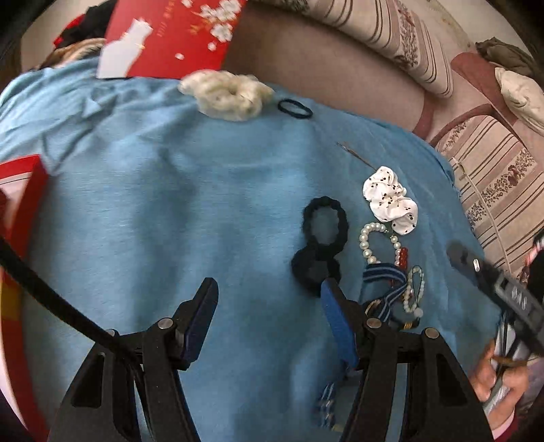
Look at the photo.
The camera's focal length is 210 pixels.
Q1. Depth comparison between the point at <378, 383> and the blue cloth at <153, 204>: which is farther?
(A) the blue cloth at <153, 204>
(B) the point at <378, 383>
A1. (A)

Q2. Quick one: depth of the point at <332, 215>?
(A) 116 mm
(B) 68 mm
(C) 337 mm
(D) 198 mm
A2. (D)

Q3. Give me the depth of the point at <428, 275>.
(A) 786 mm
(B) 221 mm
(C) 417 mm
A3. (B)

